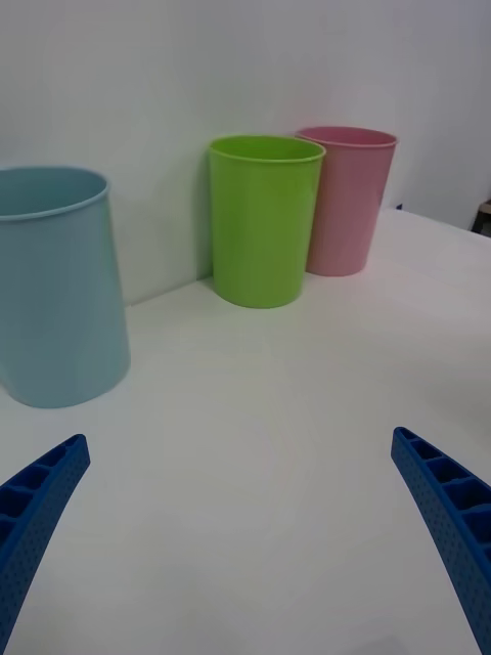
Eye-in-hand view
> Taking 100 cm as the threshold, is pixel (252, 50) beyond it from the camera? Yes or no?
No.
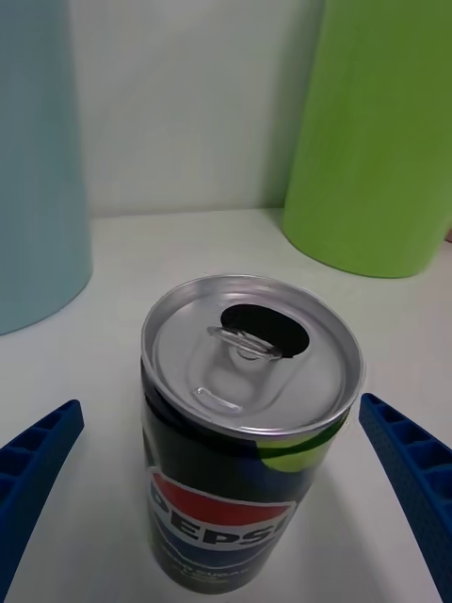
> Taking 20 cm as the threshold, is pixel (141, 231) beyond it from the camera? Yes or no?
Yes.
